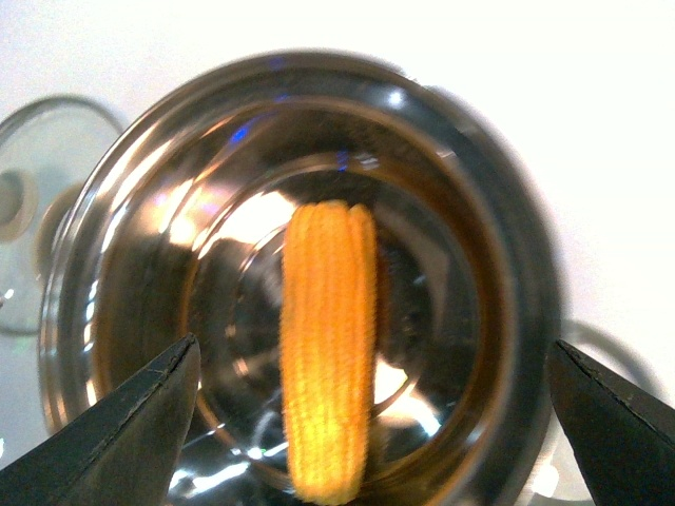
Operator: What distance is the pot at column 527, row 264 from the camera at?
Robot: 159 mm.
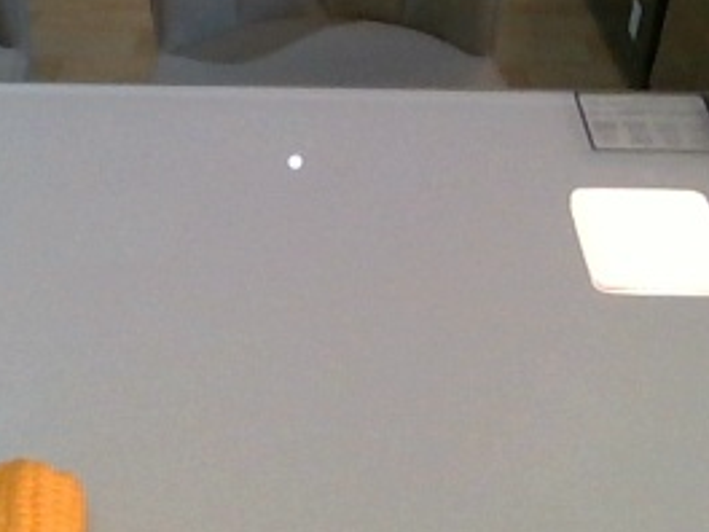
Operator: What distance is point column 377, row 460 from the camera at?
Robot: 541 mm.
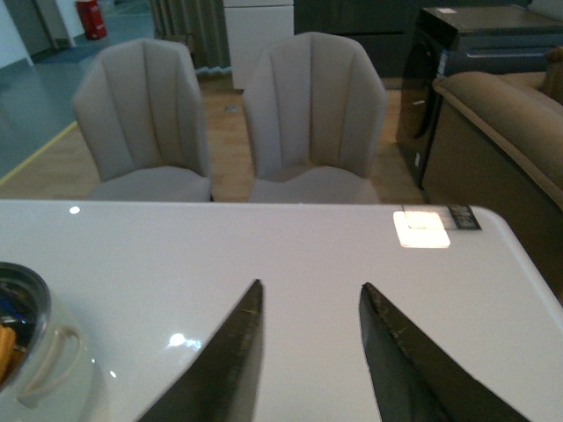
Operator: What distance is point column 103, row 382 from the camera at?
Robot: 443 mm.
